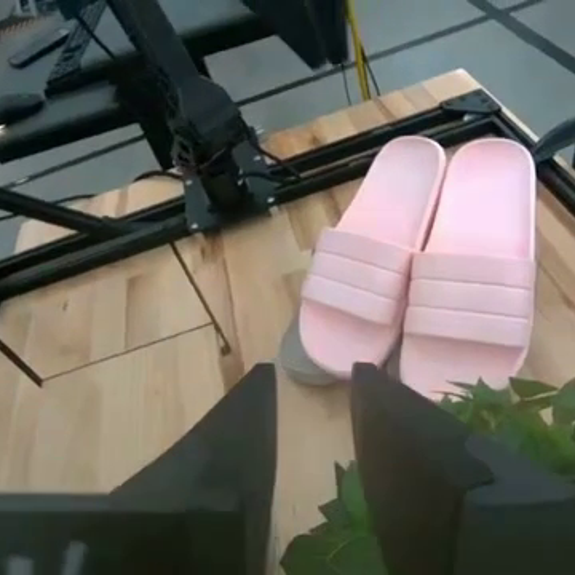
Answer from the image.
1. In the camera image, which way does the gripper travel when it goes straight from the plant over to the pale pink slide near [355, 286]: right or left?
left
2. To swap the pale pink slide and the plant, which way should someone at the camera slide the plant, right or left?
left
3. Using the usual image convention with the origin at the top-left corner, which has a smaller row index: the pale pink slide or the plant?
the pale pink slide
